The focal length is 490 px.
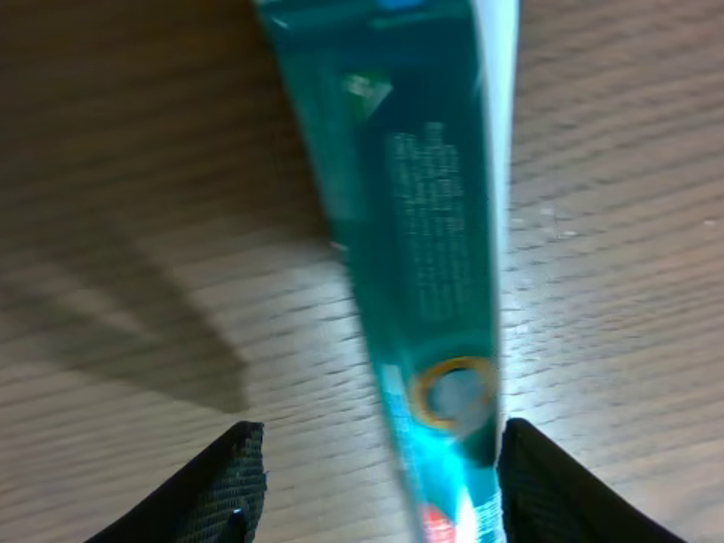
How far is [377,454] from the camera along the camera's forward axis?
11.7 centimetres

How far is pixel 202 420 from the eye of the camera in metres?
0.102

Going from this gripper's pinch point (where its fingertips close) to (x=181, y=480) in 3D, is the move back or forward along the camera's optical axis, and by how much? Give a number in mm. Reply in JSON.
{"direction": "back", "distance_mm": 26}

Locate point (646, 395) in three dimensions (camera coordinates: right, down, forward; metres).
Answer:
(0.070, 0.031, 0.119)

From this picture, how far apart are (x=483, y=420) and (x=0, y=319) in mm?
84

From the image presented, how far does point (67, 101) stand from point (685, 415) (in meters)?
0.151

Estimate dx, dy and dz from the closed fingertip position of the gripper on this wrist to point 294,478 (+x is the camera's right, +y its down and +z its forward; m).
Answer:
(-0.017, 0.016, 0.022)

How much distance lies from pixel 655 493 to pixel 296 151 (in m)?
0.148

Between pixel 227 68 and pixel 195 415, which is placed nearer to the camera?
pixel 227 68

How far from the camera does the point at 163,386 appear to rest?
96 millimetres

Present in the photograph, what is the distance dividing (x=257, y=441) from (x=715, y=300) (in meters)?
0.102

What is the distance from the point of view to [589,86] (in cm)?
7.6

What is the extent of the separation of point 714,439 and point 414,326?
0.117 meters

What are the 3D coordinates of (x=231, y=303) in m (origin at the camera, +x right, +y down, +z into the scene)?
(-0.023, 0.006, 0.088)

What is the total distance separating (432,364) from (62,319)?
0.063 meters

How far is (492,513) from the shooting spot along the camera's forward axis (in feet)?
0.320

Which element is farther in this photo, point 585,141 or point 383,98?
point 585,141

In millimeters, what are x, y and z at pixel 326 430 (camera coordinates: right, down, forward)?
(-8, 35, 109)

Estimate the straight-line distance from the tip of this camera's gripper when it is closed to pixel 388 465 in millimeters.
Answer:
28

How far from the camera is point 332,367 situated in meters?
0.099

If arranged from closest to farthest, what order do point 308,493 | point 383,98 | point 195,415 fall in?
point 383,98 → point 195,415 → point 308,493

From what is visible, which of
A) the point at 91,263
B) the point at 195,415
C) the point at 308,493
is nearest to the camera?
the point at 91,263

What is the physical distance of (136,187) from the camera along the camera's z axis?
0.244ft

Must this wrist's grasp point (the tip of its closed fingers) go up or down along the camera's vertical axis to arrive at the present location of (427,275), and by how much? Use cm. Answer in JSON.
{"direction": "up", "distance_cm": 3.3}

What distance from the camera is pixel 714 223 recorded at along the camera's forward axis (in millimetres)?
94

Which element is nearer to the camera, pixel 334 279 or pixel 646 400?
pixel 334 279

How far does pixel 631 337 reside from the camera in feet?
0.353
